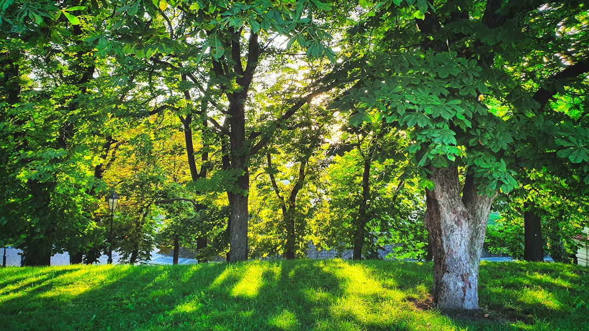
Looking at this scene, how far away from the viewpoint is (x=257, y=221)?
1883 cm

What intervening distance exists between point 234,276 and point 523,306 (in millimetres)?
5230

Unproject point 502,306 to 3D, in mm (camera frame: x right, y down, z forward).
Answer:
(3424, 2320, 5973)

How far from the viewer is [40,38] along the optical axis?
3658 mm

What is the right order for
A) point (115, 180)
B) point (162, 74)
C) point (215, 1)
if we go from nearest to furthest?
point (215, 1)
point (162, 74)
point (115, 180)

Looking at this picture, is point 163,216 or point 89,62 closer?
point 89,62

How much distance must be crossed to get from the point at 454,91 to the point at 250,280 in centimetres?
506

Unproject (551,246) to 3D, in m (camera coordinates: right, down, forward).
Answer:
(14.13, 4.48, 19.94)

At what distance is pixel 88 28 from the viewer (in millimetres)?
11156

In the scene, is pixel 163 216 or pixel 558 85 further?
pixel 163 216

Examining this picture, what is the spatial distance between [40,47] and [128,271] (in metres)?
6.10

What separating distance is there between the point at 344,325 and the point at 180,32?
14.5 ft

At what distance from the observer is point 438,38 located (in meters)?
5.32

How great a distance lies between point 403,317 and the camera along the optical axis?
5281 millimetres

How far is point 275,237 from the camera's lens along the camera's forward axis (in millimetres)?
17094

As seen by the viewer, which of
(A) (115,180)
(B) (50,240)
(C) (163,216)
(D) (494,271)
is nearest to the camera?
(D) (494,271)

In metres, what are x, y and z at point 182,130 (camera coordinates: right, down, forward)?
(-3.83, -1.21, 12.47)

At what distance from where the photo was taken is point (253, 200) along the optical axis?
19219mm

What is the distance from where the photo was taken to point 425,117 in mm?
4031

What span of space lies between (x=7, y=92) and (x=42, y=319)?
9.39 m

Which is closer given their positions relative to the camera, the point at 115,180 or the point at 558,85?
the point at 558,85

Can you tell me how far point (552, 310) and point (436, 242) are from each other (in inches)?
78.4

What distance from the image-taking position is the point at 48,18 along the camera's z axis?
3738 mm
